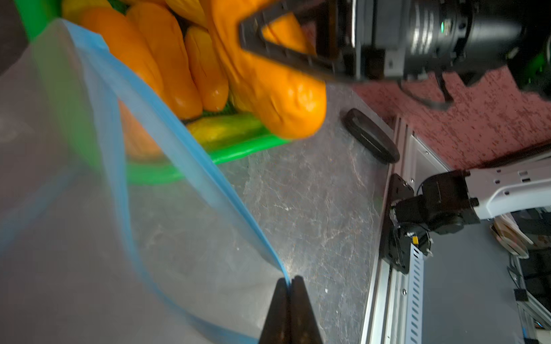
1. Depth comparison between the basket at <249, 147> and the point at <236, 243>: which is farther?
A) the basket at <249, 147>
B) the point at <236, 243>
B)
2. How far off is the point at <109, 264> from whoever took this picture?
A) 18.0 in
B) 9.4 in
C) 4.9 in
B)
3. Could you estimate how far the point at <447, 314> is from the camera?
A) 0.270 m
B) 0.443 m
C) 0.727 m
B)
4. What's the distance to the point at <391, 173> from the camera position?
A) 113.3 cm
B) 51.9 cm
B)
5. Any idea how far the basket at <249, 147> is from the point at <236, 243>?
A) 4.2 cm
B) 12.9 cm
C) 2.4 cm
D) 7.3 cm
B)
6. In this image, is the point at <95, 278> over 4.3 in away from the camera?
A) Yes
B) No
A)
